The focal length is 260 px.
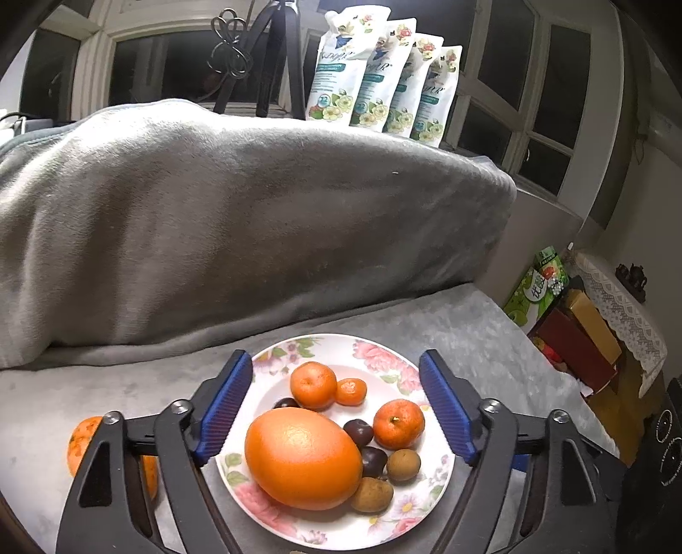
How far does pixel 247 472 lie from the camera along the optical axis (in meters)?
0.132

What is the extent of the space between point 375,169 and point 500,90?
165.4cm

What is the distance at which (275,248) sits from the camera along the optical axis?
20.7 cm

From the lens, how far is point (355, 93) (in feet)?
1.003

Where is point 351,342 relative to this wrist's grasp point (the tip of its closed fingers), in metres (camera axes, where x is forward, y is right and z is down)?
(0.101, 0.014, 0.019)

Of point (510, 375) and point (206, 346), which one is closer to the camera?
point (206, 346)

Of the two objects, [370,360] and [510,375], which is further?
[510,375]

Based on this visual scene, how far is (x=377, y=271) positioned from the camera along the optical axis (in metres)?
0.294

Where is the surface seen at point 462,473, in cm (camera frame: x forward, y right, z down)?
(16.2, 11.0, 16.5)

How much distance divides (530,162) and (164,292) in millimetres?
2149

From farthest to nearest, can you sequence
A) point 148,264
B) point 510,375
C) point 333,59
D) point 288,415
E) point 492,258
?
point 492,258 > point 333,59 > point 510,375 > point 148,264 > point 288,415

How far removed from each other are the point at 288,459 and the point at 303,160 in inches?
7.65

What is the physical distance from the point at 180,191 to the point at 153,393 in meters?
0.168

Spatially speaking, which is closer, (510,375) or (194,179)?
(194,179)

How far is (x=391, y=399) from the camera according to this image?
0.208 metres

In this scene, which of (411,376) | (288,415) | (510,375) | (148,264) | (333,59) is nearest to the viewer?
(288,415)

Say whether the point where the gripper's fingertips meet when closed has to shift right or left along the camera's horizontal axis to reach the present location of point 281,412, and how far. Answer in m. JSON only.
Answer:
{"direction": "left", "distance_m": 0.033}

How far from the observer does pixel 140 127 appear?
11.5 cm

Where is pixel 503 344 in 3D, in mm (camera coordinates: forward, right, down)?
(302, 232, 86)

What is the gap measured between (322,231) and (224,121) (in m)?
0.122

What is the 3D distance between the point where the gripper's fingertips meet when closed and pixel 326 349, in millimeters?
98

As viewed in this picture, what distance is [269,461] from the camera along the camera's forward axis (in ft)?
0.376

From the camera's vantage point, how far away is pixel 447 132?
1125mm

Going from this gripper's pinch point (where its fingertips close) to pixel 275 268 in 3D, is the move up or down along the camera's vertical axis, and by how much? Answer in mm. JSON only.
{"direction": "up", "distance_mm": 47}

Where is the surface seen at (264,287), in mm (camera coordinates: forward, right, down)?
(232, -65, 4)

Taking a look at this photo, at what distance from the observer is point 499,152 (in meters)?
1.384

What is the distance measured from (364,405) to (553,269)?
2.204ft
